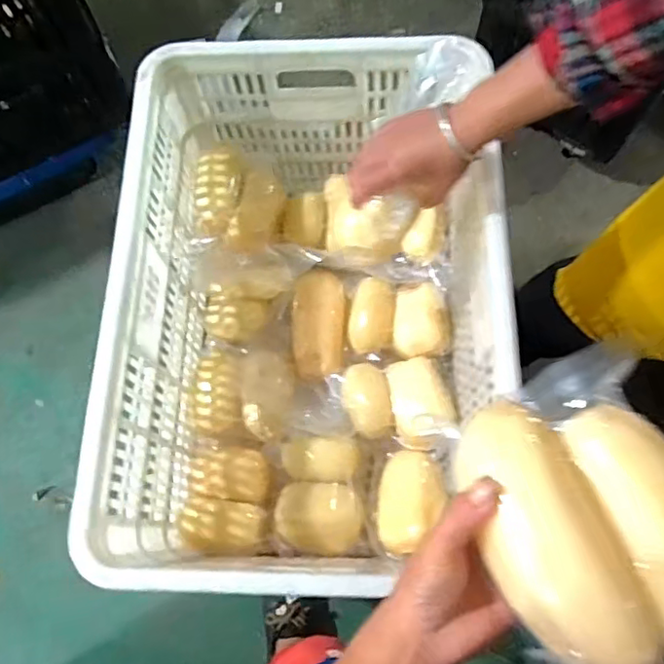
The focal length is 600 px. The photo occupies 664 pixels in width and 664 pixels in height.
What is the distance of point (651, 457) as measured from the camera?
0.33m

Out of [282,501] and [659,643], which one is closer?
[659,643]

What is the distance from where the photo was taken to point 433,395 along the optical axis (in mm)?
790

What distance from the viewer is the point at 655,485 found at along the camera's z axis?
32.6cm

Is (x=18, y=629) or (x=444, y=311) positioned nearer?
(x=444, y=311)

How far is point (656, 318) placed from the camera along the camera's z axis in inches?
29.61

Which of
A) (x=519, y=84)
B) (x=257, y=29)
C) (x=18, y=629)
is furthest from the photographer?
(x=257, y=29)

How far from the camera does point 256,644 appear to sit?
4.237 ft

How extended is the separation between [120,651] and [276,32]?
62.32 inches

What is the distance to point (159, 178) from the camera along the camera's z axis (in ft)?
2.40

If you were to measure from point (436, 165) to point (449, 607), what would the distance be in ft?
1.28

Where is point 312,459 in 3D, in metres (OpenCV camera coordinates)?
(-0.026, 0.163, 0.769)

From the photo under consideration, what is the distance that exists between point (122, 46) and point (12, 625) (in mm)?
1363

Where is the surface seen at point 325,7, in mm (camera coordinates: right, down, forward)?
(-18, -924, 1701)

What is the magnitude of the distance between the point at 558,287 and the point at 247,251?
0.46 m

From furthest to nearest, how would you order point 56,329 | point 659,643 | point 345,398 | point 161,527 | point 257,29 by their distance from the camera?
point 257,29 > point 56,329 > point 345,398 > point 161,527 > point 659,643

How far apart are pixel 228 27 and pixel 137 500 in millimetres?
1326

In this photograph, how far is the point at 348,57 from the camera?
0.73m

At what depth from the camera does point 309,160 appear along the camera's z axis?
0.90m

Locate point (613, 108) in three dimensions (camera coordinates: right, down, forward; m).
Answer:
(0.216, -0.171, 0.458)

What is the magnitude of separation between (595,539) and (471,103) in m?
0.39

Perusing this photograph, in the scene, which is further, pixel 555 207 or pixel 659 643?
pixel 555 207

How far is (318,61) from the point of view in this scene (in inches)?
29.03
